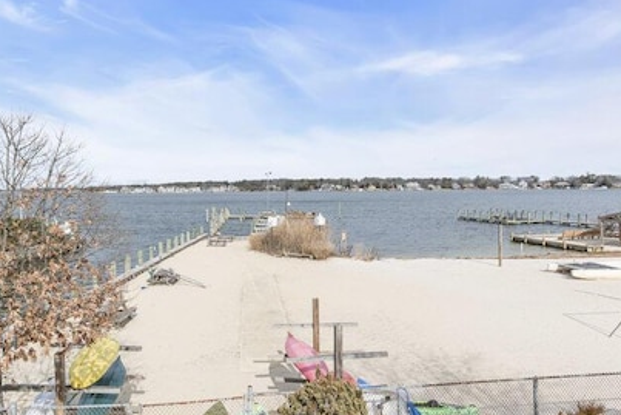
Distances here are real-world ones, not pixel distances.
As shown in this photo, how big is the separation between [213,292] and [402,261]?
1534 centimetres

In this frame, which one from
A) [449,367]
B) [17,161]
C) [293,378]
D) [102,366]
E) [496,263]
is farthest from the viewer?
[496,263]

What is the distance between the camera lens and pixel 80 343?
656 cm

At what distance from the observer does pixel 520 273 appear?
28172 millimetres

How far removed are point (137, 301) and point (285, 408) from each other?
48.9 feet

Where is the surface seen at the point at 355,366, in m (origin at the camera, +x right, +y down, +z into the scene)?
(0.96, 3.60, 12.59)

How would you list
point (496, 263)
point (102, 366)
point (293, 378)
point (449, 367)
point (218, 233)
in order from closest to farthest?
point (102, 366), point (293, 378), point (449, 367), point (496, 263), point (218, 233)

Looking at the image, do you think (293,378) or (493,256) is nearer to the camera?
(293,378)

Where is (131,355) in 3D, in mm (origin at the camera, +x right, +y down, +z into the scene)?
(-4511, 3737, 13252)

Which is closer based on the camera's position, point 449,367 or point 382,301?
point 449,367

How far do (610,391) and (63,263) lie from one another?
10.3 meters

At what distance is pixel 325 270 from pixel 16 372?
755 inches

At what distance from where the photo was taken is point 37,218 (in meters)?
6.70

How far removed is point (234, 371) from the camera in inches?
478

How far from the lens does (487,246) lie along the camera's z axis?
165 ft

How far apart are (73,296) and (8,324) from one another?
2.58 ft

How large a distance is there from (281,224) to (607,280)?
19.5 m

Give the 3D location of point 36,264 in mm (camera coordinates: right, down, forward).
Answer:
(-3454, 728, 6458)

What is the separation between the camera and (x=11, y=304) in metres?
5.75

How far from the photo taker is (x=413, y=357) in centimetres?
1361

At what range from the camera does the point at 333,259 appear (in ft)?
111

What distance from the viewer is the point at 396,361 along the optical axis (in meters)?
13.2

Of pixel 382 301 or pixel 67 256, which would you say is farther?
pixel 382 301
